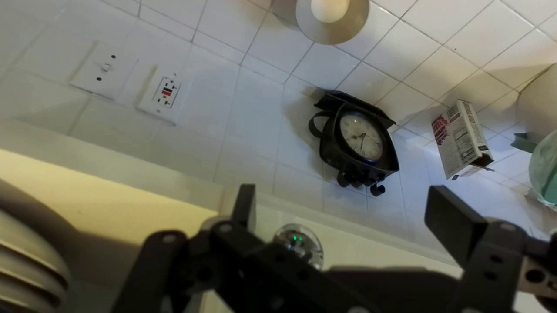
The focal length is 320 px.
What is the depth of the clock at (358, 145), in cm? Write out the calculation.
True size ≈ 21.7 cm
Edges: (308, 124), (398, 163)
Size in the image = √((398 − 308)² + (163 − 124)²) = 98 px
Depth = focal length × true size / size in the image = 320 × 21.7 / 98 = 70.9 cm
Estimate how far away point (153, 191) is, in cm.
18.7
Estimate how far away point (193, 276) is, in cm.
11.2
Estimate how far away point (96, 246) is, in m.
0.256
